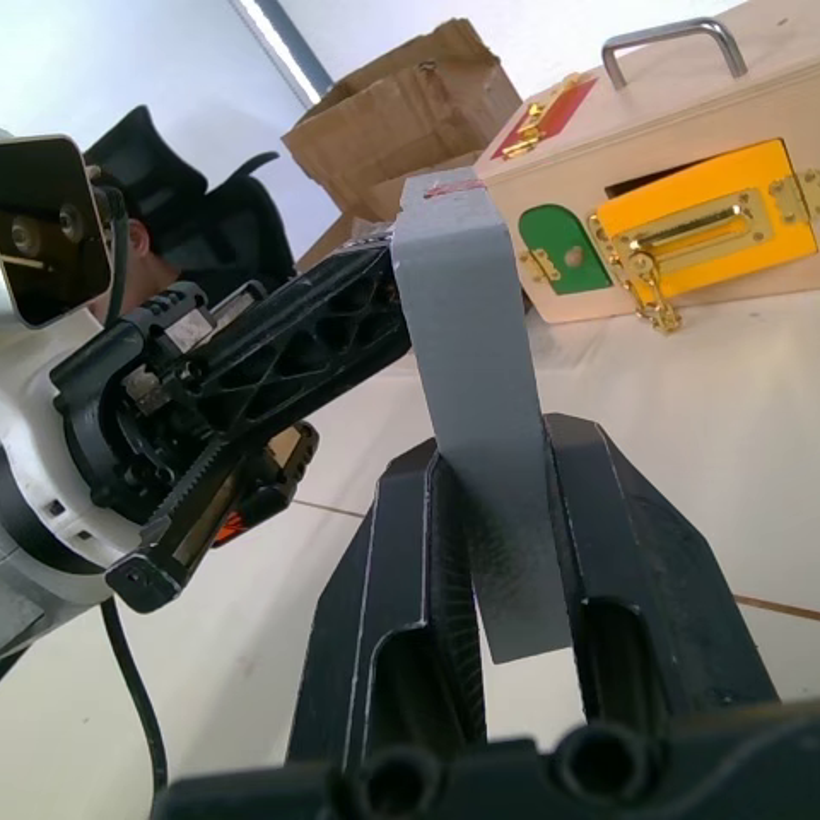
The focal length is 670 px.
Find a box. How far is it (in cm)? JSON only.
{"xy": [433, 101], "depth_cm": 54.7}
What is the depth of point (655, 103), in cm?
33.7
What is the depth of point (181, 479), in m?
0.148
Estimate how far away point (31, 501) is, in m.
0.149
